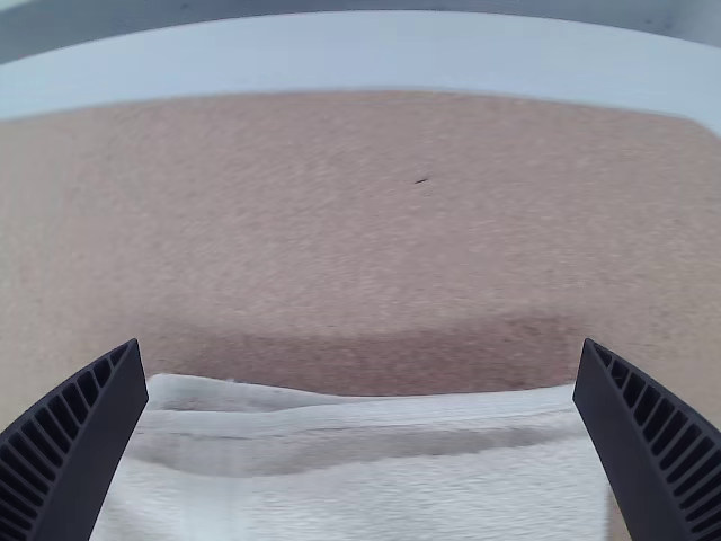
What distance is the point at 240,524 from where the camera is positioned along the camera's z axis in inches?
8.82

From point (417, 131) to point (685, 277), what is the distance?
0.470ft

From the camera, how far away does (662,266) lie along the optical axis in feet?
0.83

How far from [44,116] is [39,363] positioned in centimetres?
14.5

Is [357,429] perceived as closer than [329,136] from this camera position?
Yes

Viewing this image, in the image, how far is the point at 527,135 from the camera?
273mm

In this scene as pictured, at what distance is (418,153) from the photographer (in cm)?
27.6

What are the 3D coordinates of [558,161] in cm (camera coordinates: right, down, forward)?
(8.7, -5.6, 26.9)

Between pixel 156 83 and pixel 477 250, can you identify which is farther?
pixel 156 83

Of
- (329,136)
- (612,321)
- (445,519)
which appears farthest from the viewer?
(329,136)

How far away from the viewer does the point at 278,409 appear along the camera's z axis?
25.1 centimetres

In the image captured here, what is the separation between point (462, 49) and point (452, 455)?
0.19 m

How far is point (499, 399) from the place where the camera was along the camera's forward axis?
0.24 m

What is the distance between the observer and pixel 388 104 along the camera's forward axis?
0.927 ft

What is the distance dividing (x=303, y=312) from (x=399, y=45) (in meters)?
0.14

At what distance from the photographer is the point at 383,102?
283 mm

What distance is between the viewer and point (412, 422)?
0.24 m

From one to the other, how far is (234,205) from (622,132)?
188mm

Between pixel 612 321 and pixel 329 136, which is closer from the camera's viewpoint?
pixel 612 321

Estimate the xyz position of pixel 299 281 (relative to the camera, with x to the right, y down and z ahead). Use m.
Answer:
(-0.030, -0.001, 0.269)

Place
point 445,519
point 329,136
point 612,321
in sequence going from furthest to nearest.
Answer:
point 329,136 > point 612,321 > point 445,519

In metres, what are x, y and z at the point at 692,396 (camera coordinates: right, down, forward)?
(0.147, 0.051, 0.241)

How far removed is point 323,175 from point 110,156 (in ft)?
0.38
